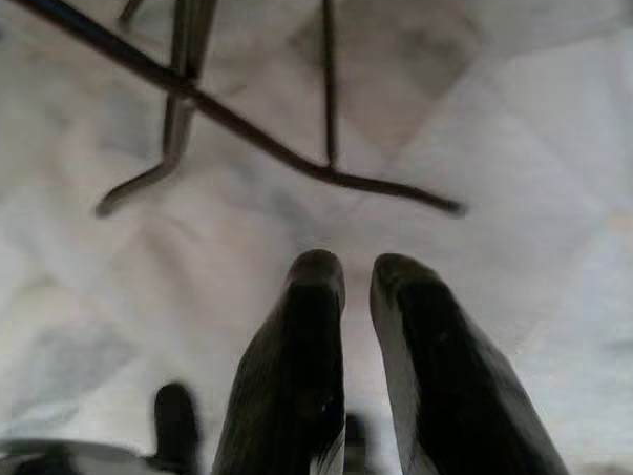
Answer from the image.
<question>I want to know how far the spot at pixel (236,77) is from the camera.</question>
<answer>Roughly 83.5 centimetres from the viewpoint.</answer>
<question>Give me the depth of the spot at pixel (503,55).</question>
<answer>I'd say 82.5 centimetres.</answer>
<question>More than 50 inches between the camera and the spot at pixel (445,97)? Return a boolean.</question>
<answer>false</answer>
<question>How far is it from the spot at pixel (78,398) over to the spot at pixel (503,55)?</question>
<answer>Straight line: 98.1 centimetres.</answer>
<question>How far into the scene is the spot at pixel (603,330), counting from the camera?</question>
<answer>Estimated at 63.4 centimetres.</answer>
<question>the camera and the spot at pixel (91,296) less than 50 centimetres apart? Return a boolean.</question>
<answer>false</answer>
